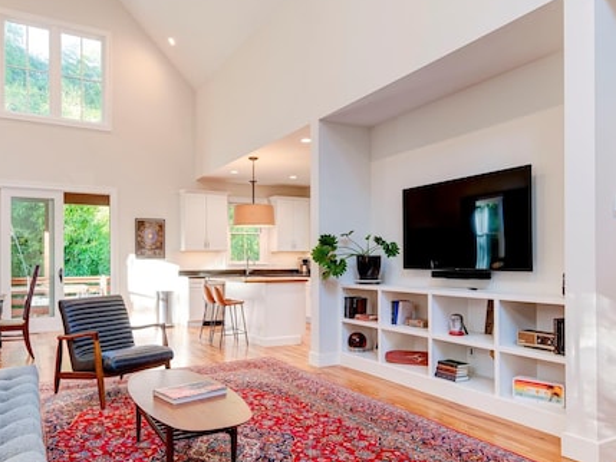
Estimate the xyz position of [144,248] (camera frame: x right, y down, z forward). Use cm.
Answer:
(-288, 32, 825)

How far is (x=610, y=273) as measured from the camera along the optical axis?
2.89m

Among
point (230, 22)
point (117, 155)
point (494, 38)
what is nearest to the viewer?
point (494, 38)

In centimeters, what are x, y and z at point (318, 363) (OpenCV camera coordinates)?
(10, 146, 516)

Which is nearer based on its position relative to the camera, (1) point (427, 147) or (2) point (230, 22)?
(1) point (427, 147)

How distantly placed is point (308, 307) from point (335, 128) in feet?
15.6

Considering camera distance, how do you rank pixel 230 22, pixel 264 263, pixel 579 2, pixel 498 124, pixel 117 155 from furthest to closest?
pixel 264 263, pixel 117 155, pixel 230 22, pixel 498 124, pixel 579 2

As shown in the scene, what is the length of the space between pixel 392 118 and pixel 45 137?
5.59 metres

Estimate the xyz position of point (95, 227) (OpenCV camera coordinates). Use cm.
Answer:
(-379, -6, 834)

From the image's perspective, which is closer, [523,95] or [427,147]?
[523,95]

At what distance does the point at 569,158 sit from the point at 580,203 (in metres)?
0.28

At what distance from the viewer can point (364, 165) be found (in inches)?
223

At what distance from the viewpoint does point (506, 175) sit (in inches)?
159

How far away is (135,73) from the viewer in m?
8.44

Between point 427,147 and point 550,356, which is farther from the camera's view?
point 427,147

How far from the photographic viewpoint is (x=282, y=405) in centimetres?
375

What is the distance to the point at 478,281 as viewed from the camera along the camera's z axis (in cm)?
441

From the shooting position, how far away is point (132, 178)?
326 inches

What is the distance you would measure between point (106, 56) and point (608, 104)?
302 inches

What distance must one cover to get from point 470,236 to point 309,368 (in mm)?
2162

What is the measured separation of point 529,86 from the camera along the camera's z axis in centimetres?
403

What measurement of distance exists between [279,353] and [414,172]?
2656 mm

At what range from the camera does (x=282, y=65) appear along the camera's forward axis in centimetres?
613
